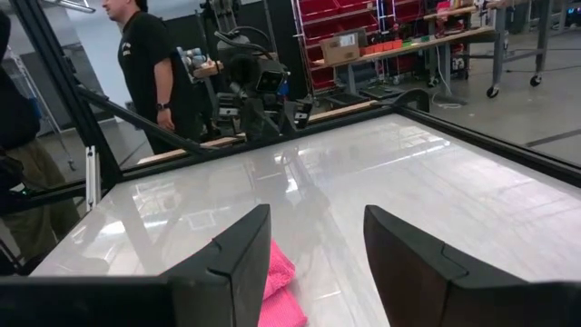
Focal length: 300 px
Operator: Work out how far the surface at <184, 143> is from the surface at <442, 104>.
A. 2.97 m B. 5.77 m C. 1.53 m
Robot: A. 2.97 m
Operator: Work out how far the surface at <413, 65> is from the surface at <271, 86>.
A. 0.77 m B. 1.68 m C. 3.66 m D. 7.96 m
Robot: C. 3.66 m
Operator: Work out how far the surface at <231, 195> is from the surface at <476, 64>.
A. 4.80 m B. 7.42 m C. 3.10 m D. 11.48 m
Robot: A. 4.80 m
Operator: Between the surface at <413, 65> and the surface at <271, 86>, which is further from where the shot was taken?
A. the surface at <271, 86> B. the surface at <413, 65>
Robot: B. the surface at <413, 65>
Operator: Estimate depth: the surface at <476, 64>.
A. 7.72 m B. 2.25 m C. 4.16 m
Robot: C. 4.16 m
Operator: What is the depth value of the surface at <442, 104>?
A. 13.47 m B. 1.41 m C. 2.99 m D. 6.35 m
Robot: C. 2.99 m
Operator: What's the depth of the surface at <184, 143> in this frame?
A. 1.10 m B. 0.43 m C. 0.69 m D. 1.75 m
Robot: C. 0.69 m
